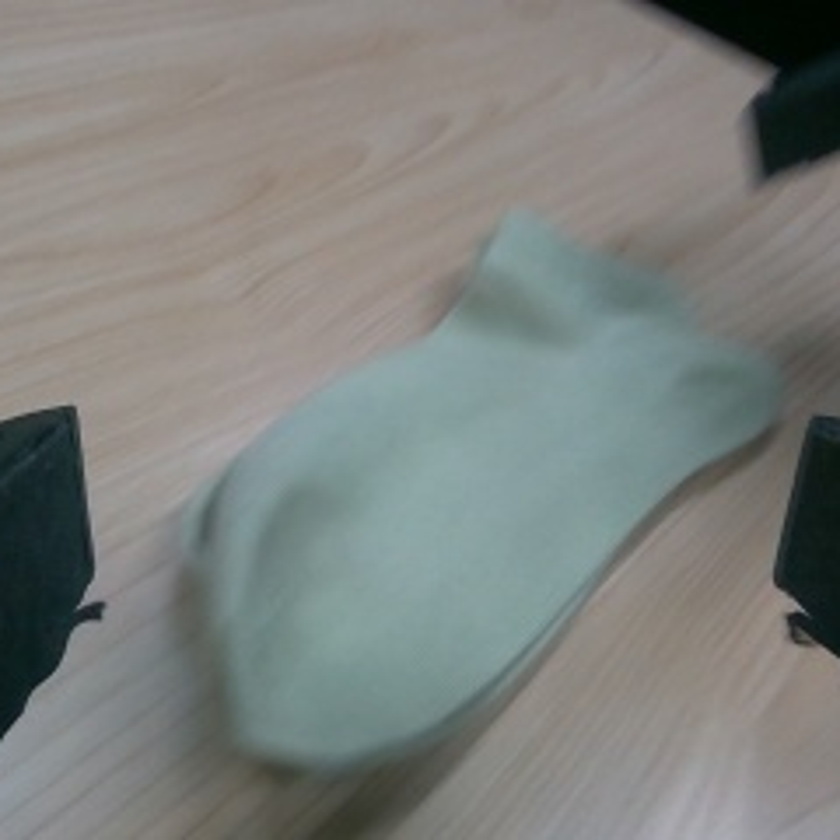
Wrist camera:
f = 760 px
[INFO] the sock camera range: 181 mm
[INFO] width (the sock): 76 mm
